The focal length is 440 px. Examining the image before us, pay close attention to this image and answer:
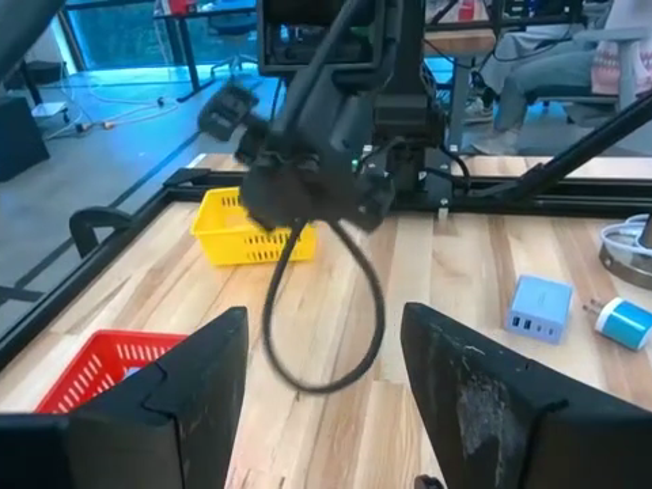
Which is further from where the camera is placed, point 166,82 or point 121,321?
point 166,82

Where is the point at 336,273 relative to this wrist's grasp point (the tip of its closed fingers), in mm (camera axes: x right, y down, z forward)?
(10, 13, 399)

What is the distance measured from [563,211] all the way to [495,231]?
9.1cm

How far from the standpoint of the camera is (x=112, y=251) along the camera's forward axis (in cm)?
56.6

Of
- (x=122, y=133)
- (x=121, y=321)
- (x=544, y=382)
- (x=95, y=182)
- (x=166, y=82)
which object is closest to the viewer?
(x=544, y=382)

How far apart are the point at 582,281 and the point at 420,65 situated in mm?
283

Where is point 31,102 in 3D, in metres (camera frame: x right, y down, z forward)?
(-2.860, -1.383, 4.030)

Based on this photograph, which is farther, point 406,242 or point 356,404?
point 406,242

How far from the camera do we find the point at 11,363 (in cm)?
41.6

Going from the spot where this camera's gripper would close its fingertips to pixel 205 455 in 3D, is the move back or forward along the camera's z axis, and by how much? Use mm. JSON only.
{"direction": "back", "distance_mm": 42}

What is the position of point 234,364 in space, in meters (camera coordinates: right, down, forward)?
(-0.018, 0.024, 0.085)

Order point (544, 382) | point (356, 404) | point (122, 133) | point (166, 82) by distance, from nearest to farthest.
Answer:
point (544, 382)
point (356, 404)
point (122, 133)
point (166, 82)

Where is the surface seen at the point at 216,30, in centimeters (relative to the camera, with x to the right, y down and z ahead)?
(-113.3, -220.7, 445.6)

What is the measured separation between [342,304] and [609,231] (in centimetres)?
30.0

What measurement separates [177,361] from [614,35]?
1.658 meters

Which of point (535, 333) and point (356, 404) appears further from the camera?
point (535, 333)

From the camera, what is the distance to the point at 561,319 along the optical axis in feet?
1.284

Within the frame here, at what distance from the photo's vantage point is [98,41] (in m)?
4.652

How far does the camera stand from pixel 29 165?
10.457 ft

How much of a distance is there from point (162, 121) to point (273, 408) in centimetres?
394.2

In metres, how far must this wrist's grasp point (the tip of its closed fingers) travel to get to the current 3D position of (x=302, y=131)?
0.141

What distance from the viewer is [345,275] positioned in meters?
0.505

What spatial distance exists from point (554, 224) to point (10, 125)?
3.677m

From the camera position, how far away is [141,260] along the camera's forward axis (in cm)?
55.7

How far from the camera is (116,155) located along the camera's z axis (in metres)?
3.260

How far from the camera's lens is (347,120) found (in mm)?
251

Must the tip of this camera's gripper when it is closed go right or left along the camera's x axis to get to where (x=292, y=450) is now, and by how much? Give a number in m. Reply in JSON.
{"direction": "left", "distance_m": 0.026}
